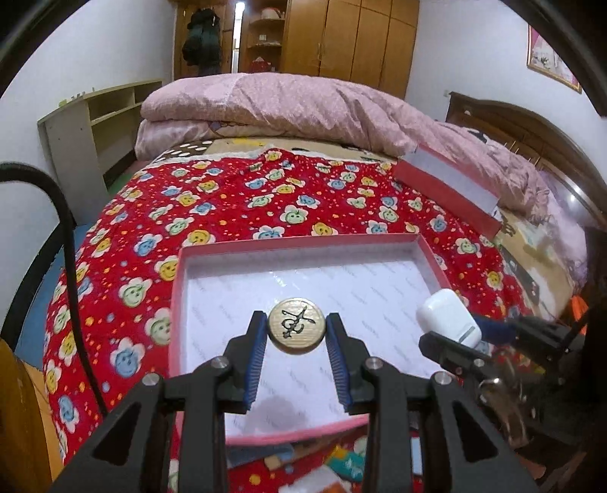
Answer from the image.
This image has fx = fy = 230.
dist the red flower-patterned bedspread seen at (235, 201) to the pink duvet seen at (288, 102): 489 millimetres.
distance from camera to the open red box seen at (304, 243): 240 millimetres.
depth at point (191, 307): 204 millimetres.
camera range to the red flower-patterned bedspread seen at (235, 201): 339 millimetres.
the pink duvet seen at (288, 102) range from camera: 610 millimetres.
estimated depth of point (200, 168): 422 millimetres.
nearer of point (156, 219) and point (305, 368): Point (305, 368).
point (151, 297) depth estimate: 205 millimetres.
